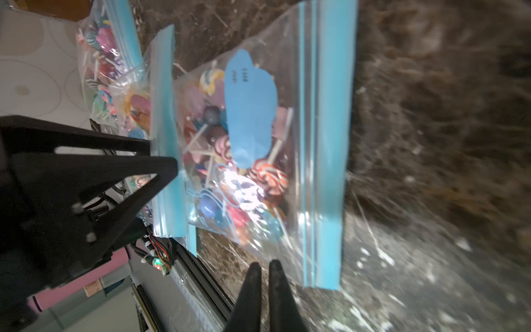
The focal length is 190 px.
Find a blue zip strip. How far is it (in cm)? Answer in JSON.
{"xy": [338, 12], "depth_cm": 8.0}
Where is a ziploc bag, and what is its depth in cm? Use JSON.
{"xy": [264, 101], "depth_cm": 9.8}
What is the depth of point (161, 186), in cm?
14.3
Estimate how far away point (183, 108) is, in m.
0.145
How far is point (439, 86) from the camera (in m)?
0.076
